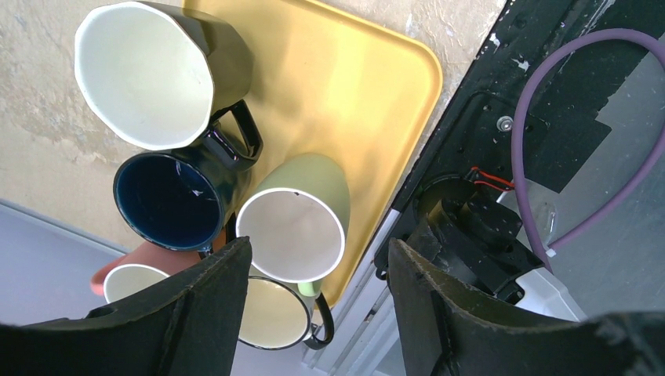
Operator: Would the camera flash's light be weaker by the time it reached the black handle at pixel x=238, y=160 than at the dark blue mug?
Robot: No.
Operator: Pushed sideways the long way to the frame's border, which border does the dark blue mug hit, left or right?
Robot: Right.
